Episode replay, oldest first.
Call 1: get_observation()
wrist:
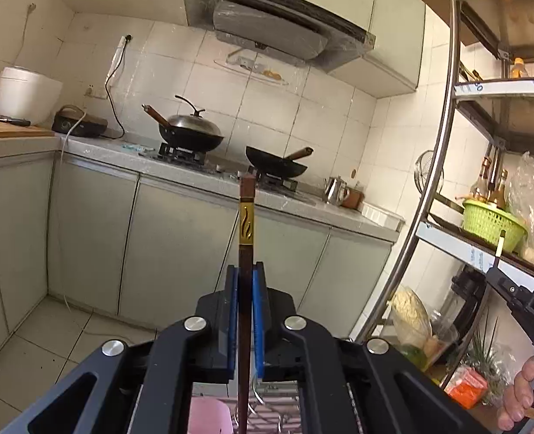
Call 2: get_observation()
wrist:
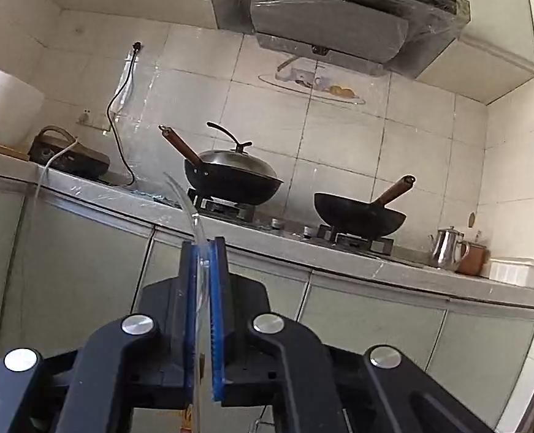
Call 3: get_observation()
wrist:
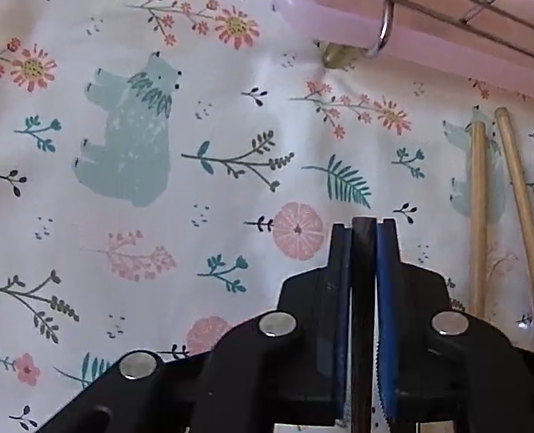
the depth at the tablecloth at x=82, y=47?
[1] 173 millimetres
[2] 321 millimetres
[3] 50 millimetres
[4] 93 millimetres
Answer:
1
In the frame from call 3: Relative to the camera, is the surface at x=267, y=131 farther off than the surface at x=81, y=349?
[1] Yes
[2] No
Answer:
1
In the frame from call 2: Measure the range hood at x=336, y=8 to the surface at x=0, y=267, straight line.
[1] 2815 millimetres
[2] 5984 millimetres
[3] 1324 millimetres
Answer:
3
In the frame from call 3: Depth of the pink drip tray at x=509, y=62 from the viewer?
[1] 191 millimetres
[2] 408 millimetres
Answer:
1
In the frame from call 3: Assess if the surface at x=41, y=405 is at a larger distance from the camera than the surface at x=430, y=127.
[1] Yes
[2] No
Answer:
2
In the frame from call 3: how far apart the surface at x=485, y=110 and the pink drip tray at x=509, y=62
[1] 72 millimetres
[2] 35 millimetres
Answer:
2
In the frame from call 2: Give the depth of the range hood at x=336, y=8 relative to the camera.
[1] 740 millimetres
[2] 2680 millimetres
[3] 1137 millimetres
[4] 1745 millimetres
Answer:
3
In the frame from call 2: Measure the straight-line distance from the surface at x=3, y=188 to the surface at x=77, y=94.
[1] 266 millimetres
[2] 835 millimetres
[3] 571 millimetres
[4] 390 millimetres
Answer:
2
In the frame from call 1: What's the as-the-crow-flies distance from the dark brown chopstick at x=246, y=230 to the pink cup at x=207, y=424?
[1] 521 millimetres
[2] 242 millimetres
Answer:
2
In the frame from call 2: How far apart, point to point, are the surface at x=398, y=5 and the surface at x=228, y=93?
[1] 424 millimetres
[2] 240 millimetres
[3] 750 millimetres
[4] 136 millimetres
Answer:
3
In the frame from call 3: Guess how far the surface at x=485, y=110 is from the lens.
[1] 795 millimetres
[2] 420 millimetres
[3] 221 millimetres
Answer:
3
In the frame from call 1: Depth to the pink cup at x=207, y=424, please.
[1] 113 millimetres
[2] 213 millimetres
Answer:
2
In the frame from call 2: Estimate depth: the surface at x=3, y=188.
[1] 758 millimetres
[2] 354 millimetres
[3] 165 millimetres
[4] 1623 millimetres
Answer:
1
